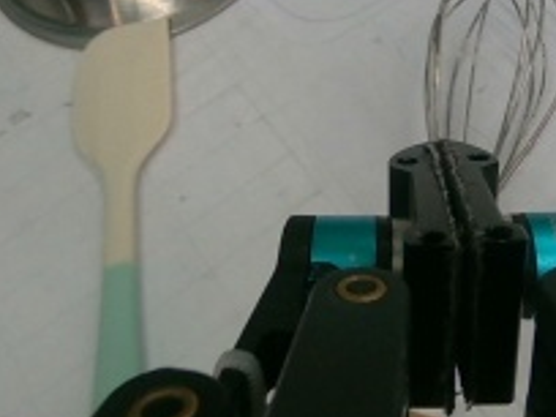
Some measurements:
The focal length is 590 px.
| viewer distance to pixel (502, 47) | 214 millimetres |
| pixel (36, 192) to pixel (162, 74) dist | 65 millimetres |
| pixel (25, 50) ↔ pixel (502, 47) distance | 200 millimetres |
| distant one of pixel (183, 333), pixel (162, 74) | pixel (162, 74) |
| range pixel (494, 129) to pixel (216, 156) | 104 millimetres |
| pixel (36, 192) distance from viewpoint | 242 millimetres |
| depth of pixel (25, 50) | 269 millimetres |
